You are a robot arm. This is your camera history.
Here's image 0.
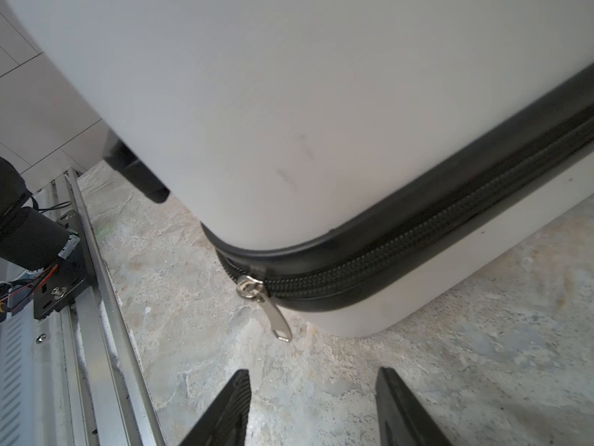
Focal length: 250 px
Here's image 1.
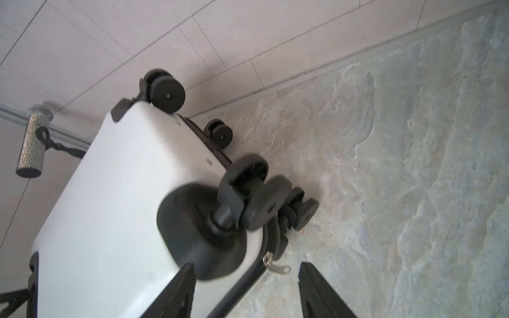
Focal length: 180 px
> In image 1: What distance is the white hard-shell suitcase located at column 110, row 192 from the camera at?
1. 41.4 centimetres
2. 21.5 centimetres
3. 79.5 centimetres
2
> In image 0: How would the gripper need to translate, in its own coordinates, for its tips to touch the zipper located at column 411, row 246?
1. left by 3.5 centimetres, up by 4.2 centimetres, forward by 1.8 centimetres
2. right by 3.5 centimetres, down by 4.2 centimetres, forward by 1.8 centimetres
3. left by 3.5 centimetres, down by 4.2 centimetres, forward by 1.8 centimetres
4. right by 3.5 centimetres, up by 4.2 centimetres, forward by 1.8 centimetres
4
